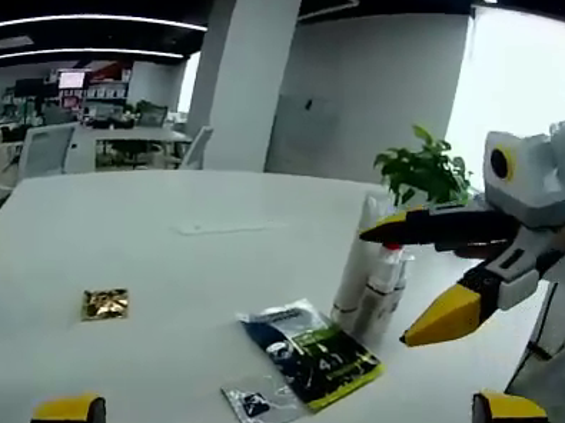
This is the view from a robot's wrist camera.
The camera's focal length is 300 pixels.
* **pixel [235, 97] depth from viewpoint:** 2.87 m.
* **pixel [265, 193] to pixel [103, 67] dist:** 6.31 m.
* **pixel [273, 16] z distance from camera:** 2.72 m.
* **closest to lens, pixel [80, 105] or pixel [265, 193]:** Pixel [265, 193].
